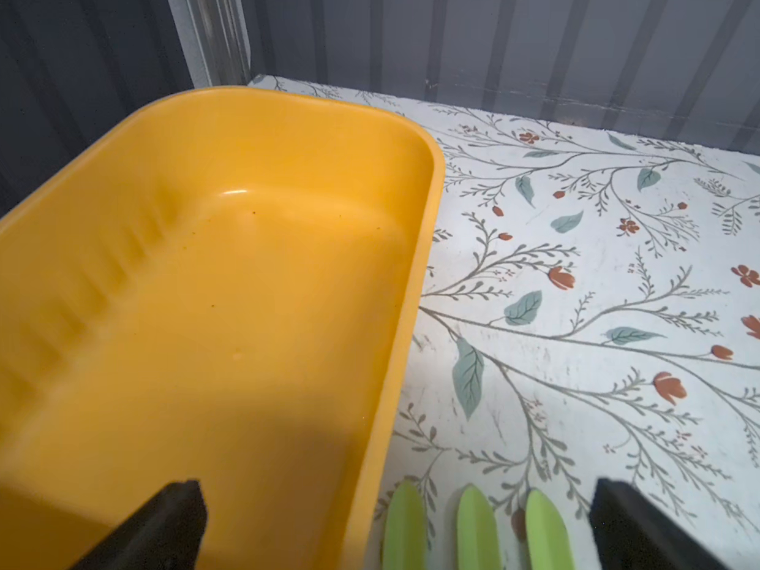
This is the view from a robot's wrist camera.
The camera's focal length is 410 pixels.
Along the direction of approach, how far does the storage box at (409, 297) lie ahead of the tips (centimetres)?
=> approximately 6.3 centimetres
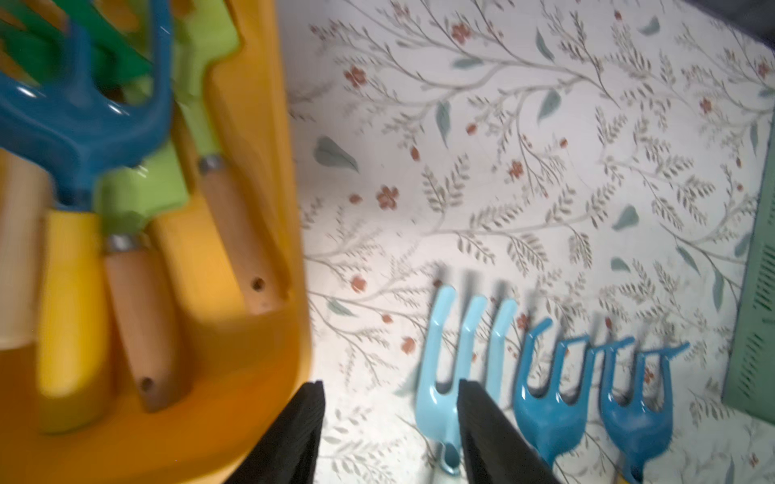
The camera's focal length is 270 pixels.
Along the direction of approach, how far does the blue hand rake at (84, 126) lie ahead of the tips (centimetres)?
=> approximately 8.3 centimetres
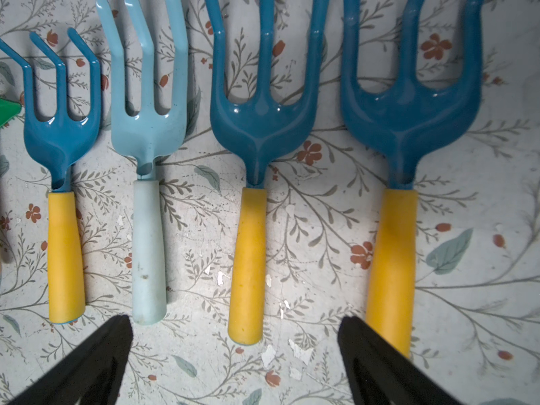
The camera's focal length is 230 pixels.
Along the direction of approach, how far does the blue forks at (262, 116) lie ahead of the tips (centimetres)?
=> approximately 10.0 centimetres
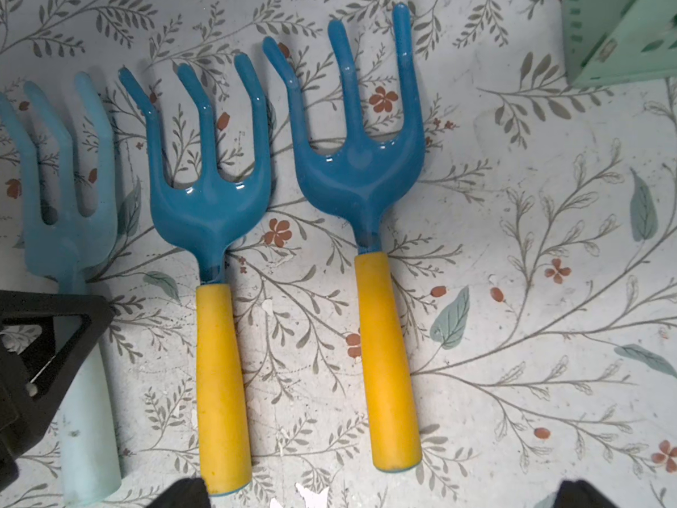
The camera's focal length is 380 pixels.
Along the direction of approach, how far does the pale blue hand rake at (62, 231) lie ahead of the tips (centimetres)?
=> approximately 15.4 centimetres
